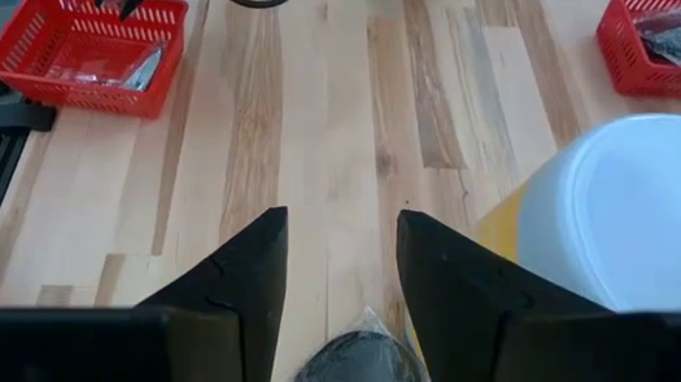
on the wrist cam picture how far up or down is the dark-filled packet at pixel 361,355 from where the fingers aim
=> Down by 18.3 centimetres.
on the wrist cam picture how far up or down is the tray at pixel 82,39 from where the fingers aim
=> Up by 0.9 centimetres.
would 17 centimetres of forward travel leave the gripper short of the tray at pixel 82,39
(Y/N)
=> Y.
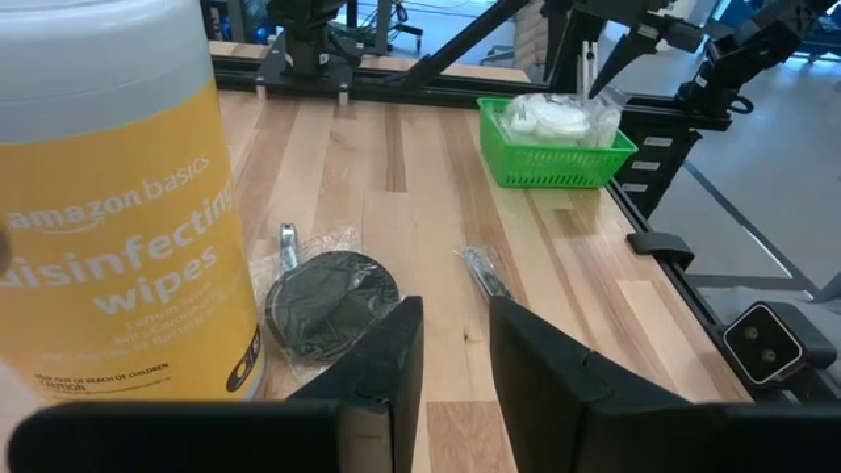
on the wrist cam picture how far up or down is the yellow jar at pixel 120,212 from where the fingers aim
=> Up by 1.9 centimetres.
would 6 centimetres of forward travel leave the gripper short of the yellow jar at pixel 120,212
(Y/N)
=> N.
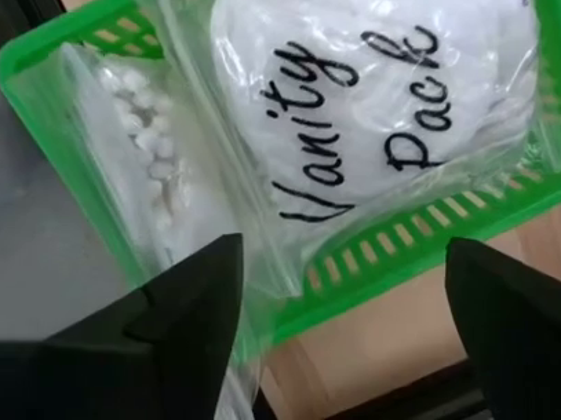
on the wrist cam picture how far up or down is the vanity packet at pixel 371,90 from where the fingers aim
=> Up by 3.8 centimetres.
